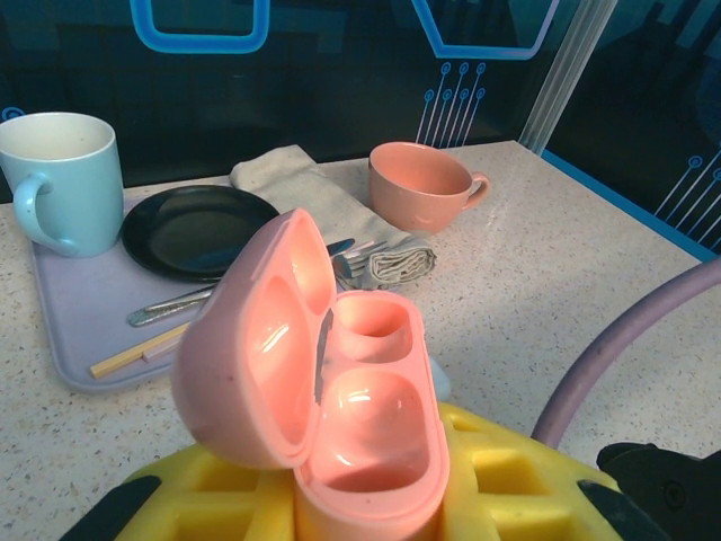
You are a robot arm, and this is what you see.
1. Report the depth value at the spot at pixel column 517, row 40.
0.667 m
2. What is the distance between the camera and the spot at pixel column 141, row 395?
0.309 m
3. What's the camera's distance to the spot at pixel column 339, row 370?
0.075 m
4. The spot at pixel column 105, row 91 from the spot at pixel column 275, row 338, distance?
0.459 m
